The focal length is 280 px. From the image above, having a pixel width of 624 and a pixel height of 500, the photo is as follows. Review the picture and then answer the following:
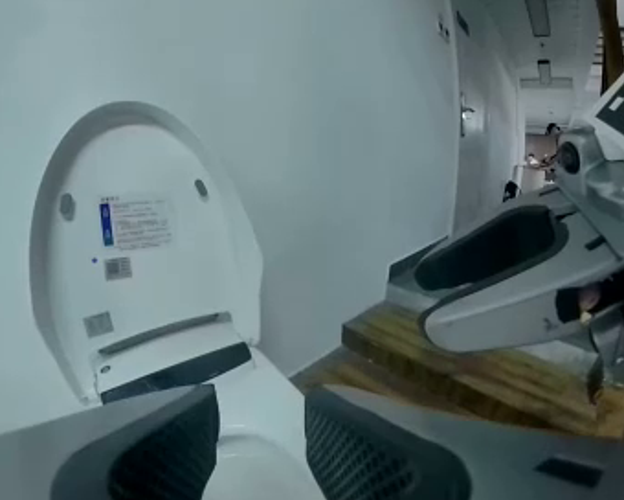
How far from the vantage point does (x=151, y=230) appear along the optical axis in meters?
0.478

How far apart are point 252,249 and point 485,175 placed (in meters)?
2.953

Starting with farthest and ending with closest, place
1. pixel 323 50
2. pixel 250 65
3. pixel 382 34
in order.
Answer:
pixel 382 34, pixel 323 50, pixel 250 65

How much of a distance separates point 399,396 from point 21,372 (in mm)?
1137

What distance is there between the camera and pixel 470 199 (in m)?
2.343

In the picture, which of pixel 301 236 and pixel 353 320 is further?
pixel 353 320

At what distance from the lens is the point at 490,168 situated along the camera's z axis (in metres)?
2.833

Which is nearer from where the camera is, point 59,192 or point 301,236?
point 59,192

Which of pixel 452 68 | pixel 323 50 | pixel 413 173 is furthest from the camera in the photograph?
pixel 452 68

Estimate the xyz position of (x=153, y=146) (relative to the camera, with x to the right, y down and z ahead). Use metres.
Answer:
(-0.313, -0.212, 0.478)

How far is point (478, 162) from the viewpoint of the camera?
2.382m

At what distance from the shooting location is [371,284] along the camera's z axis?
4.329 ft

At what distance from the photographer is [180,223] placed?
0.517 metres

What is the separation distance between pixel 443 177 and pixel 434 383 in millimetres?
1296

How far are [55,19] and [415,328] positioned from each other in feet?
5.004

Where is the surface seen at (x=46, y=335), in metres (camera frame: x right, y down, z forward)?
(-0.413, 0.141, 0.308)

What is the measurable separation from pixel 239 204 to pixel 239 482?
0.615m

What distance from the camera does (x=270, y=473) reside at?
50.8 centimetres

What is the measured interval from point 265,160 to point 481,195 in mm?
2691

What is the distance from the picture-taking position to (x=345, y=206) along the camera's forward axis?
1051 millimetres

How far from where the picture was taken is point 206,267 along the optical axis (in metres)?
0.554

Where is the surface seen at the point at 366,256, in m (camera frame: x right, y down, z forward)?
(0.237, 0.028, 1.227)

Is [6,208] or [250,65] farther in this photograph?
[250,65]
